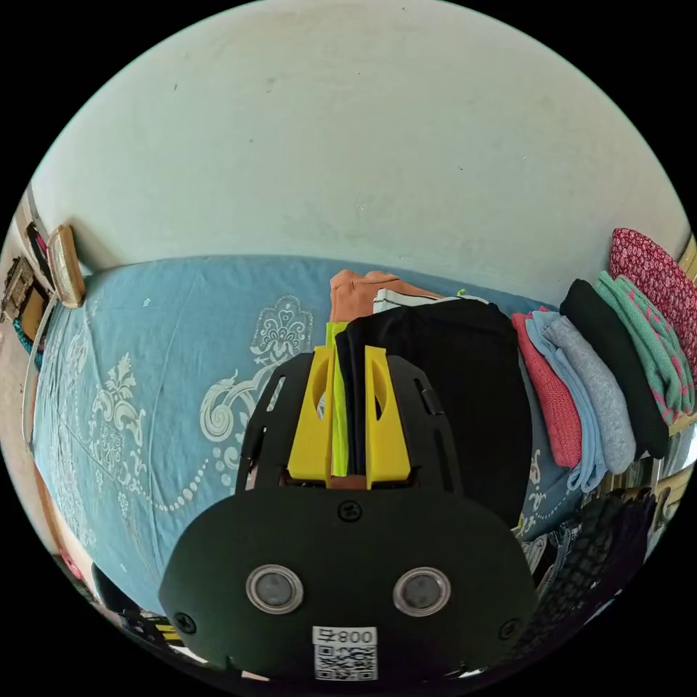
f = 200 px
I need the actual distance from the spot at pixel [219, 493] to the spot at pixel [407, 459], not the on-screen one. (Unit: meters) 0.311 m.
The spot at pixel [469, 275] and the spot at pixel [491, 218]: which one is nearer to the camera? The spot at pixel [491, 218].
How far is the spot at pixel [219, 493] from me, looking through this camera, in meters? 0.219 m.
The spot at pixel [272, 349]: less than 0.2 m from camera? No.
